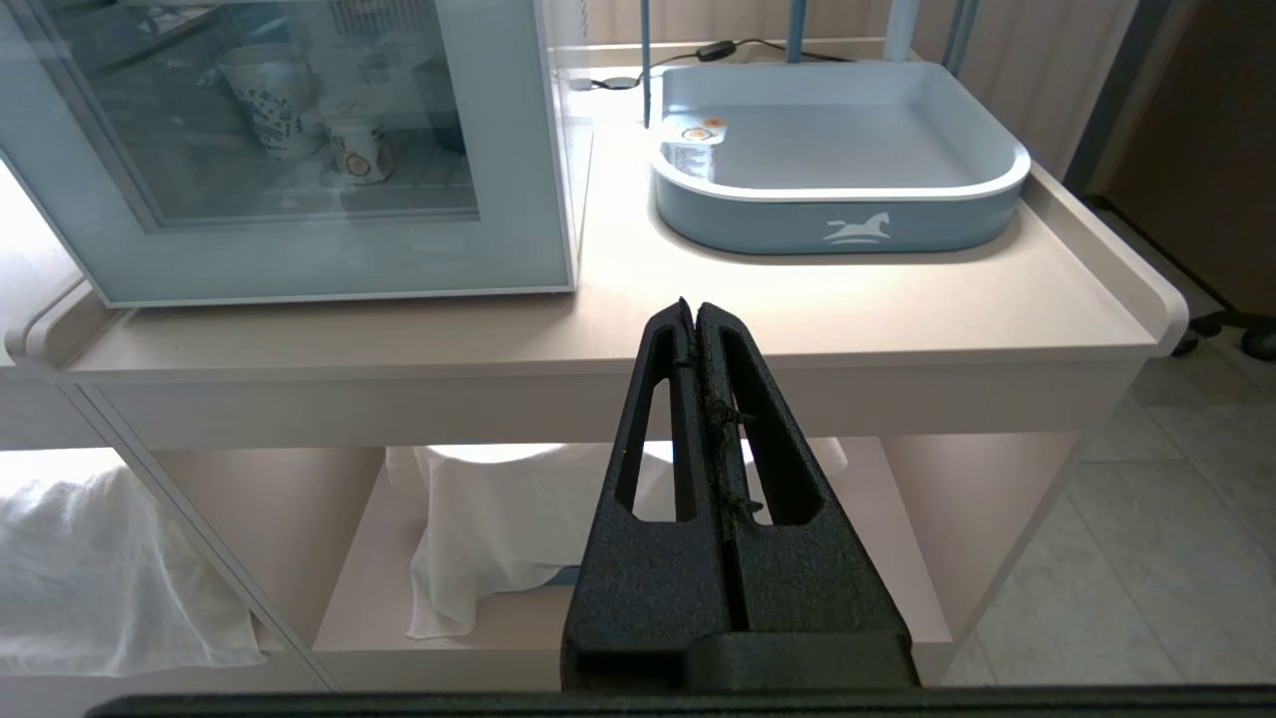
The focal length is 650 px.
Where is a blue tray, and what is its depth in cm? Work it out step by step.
Position in the image: (847, 213)
Opposite edges: (650, 161), (1027, 154)
Apparent span = sqrt((1027 - 650)^2 + (161 - 154)^2) = 377 px
Real span: about 33.5 cm
Distance from the camera = focal length * real span / apparent span = 650 * 33.5 / 377 = 57.8 cm
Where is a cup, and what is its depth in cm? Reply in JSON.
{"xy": [693, 145], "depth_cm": 60.0}
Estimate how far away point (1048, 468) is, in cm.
60.6
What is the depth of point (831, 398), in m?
0.50
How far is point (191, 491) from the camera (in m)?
0.62
